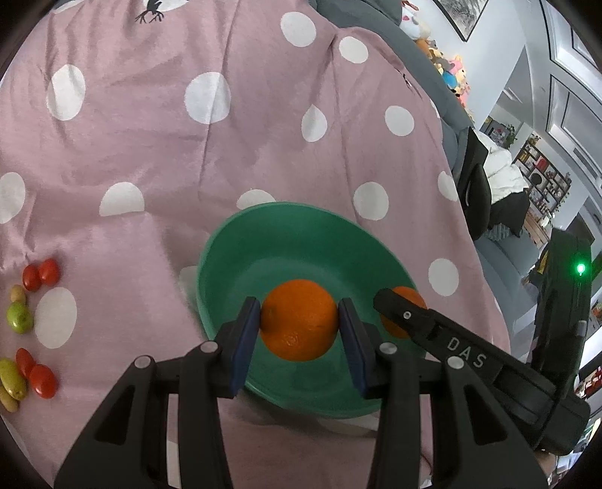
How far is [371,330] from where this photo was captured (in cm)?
9.0

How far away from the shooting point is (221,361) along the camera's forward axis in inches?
2.82

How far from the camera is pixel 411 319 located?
0.125 metres

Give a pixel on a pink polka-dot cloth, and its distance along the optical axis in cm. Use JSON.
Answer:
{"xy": [188, 151], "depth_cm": 26.1}

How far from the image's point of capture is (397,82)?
0.375 meters

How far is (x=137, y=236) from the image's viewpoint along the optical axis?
0.203 m

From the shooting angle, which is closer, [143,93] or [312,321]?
[312,321]

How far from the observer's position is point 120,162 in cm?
21.1

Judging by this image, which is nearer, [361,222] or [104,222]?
[104,222]

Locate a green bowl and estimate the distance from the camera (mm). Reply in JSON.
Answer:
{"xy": [286, 226], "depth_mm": 245}

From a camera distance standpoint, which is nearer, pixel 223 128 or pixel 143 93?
pixel 143 93

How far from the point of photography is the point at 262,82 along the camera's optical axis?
0.258 m

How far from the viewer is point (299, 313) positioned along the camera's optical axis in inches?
4.31

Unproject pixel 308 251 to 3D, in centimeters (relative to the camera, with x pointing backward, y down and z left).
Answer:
(-27.2, 0.6, -0.8)

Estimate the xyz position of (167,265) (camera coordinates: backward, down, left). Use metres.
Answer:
(-0.186, 0.018, 0.123)

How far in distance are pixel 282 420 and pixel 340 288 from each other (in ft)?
0.562

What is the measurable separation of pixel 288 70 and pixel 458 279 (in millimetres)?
449

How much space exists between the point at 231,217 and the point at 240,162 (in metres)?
0.172

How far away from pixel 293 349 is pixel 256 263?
152mm
